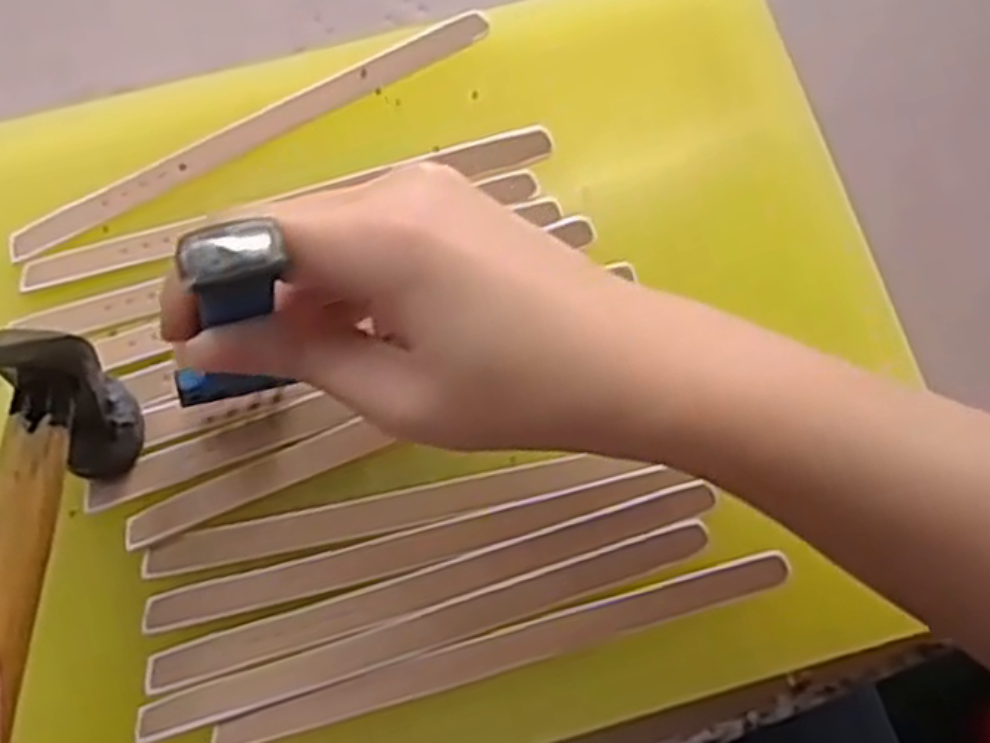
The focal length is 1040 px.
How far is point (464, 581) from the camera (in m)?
0.35
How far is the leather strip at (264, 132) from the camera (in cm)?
39.7
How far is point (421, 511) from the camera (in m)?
0.35
